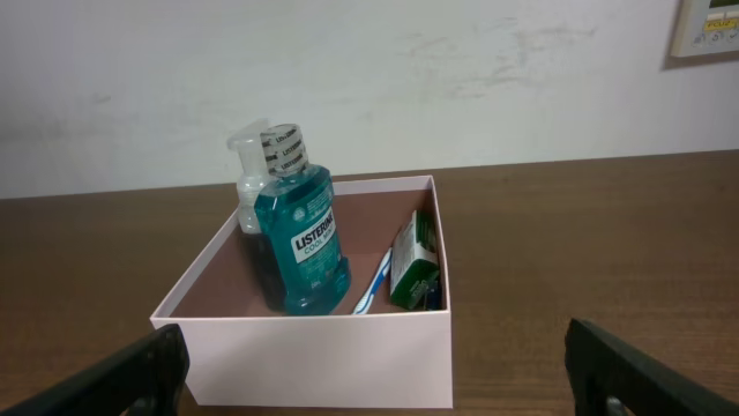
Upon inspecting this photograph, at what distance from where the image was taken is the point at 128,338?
14.11 inches

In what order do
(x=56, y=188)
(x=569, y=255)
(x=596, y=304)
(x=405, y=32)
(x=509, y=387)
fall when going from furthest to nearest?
1. (x=56, y=188)
2. (x=405, y=32)
3. (x=569, y=255)
4. (x=596, y=304)
5. (x=509, y=387)

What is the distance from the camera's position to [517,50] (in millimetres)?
523

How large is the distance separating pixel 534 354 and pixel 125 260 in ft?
1.603

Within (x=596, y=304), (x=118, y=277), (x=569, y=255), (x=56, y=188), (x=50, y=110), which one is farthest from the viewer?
(x=56, y=188)

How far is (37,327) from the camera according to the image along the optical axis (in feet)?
1.278

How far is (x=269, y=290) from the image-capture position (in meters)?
0.343

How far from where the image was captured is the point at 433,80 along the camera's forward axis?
0.558 meters

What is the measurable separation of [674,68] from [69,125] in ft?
3.192

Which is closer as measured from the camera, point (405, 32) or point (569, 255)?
point (569, 255)

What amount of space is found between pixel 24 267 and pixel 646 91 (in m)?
0.894

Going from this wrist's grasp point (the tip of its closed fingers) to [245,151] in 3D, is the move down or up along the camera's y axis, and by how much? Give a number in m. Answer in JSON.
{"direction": "up", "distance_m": 0.080}

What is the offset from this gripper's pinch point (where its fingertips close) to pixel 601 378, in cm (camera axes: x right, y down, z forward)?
(5.0, 0.2, -1.6)

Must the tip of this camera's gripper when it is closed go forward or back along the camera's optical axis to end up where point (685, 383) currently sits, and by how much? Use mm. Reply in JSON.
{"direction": "back", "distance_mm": 31}

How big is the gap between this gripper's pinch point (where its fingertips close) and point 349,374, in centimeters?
16.8

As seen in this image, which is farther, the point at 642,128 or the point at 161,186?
the point at 161,186

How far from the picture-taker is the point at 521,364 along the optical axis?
11.04 inches

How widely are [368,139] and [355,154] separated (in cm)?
3.6

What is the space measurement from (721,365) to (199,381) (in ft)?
1.204

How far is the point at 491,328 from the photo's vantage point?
12.36 inches

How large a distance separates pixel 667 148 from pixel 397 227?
0.459 meters

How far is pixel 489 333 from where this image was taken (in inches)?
12.22

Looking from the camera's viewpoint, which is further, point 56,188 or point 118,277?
point 56,188

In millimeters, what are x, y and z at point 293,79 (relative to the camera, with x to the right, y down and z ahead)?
(-113, -199, 583)

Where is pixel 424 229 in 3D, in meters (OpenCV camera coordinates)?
(0.055, 0.021, 0.355)

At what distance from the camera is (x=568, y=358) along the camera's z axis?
3.65 inches

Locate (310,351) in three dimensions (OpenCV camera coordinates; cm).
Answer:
(-3.5, 9.2, 23.7)
